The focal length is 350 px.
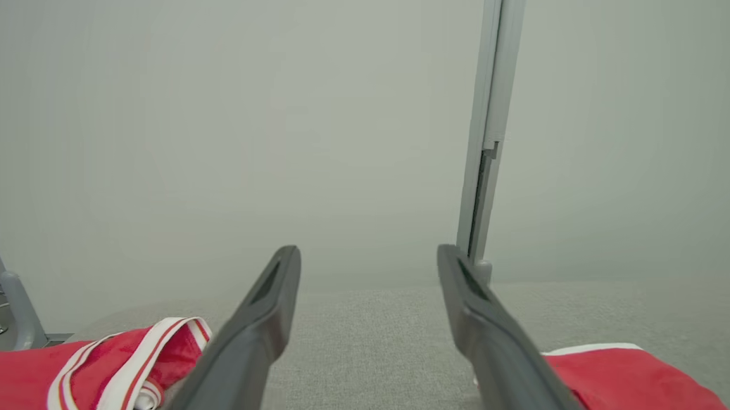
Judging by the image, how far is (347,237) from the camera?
737 mm

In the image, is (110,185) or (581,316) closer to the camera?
(581,316)

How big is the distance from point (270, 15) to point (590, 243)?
804 mm

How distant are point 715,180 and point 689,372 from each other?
0.694 meters

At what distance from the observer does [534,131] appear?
0.679 metres

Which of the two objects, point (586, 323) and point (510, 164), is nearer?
point (586, 323)

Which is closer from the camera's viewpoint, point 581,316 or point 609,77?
point 581,316

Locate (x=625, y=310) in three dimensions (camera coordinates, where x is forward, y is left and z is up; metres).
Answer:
(0.378, -0.303, -0.122)

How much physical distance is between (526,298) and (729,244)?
78.5 cm

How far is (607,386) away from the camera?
0.217m

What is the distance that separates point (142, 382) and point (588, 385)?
31.9 centimetres

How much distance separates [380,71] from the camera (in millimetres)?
634

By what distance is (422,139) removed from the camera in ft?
2.222

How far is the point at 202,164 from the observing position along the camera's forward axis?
67.1 centimetres

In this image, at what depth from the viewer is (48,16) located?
576 mm

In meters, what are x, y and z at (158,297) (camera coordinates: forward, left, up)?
(0.759, 0.457, -0.204)

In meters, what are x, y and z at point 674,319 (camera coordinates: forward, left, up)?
(0.357, -0.347, -0.128)

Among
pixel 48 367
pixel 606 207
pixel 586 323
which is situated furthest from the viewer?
pixel 606 207

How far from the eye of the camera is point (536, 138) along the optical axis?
26.90 inches

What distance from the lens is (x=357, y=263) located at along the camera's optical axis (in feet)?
2.488

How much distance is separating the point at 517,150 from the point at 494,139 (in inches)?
2.15

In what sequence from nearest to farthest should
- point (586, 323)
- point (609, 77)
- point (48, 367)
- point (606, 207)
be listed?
point (48, 367) < point (586, 323) < point (609, 77) < point (606, 207)

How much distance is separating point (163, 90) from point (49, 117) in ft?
0.708
